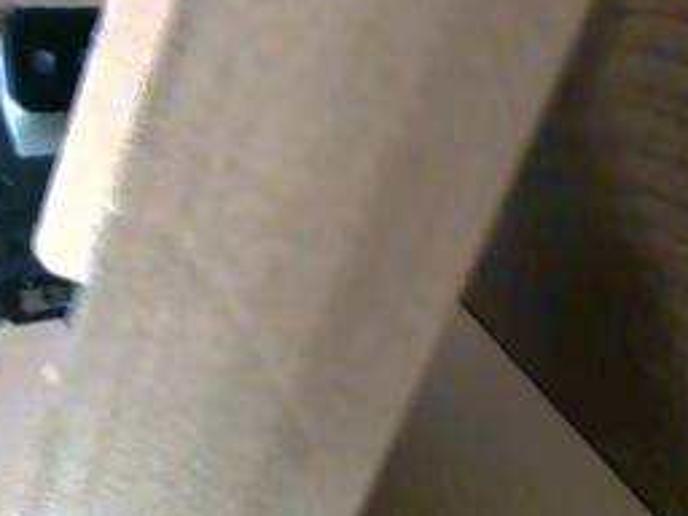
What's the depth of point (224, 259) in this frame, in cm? The depth is 9.0 centimetres.
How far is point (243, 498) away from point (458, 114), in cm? That's roughly 5.0 centimetres.
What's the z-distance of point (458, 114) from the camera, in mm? I'd estimate 91 millimetres.
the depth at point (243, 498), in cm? Around 10.1 centimetres.
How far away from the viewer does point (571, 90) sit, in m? 0.180 metres or so.
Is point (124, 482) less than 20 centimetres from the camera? yep
